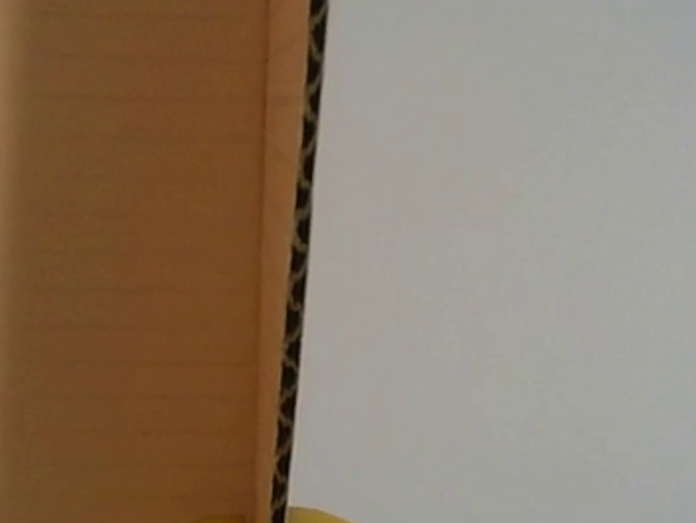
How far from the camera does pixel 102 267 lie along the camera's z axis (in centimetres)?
9.9

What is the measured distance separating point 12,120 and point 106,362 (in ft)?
0.111

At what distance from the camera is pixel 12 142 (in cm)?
9.4

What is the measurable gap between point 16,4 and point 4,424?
0.055 m

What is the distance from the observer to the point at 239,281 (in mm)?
103

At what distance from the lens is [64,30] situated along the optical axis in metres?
0.094

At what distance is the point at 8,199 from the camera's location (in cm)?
9.5

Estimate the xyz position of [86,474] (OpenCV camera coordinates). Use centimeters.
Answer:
(-3.6, 2.9, 10.3)

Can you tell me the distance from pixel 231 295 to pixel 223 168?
0.055ft

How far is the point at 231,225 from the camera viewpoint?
0.333 feet

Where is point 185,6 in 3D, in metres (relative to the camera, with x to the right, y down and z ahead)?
(-0.021, -0.032, 0.096)

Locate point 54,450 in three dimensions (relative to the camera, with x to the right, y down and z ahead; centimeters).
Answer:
(-4.0, 2.6, 10.2)

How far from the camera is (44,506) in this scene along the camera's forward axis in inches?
4.04

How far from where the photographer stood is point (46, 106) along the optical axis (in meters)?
0.094

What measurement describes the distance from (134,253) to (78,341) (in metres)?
0.014

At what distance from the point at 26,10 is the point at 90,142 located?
0.018m

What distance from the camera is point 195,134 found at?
0.099 m
